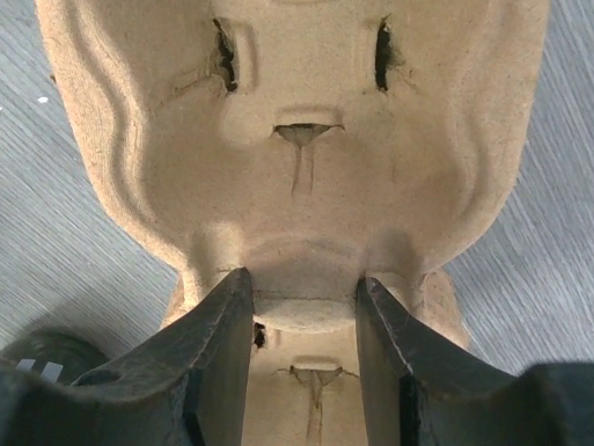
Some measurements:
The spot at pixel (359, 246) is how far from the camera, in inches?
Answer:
5.5 inches
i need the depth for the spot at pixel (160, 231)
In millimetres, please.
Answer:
135 millimetres
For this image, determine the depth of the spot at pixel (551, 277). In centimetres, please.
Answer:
24.2 centimetres
